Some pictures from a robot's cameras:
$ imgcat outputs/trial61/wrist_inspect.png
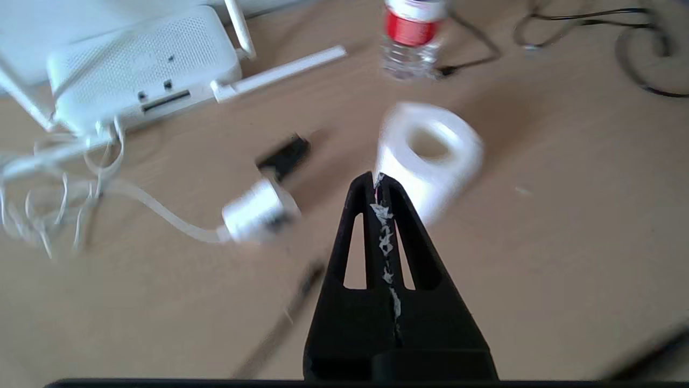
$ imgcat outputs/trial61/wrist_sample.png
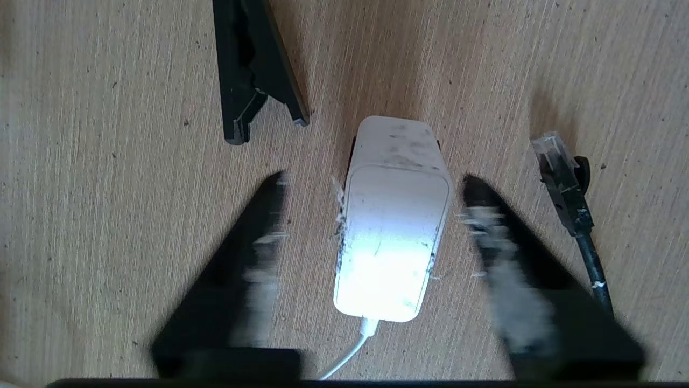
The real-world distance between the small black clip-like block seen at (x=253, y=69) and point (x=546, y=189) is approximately 0.127 m.
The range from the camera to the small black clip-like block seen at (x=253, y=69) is 0.126 m.
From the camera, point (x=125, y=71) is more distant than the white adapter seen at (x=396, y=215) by 0.058 m.
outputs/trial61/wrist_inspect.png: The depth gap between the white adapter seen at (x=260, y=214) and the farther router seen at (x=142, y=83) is 0.077 m.
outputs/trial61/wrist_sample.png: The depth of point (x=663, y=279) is 0.157 m.
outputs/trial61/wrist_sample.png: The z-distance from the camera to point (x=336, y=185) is 0.152 m.
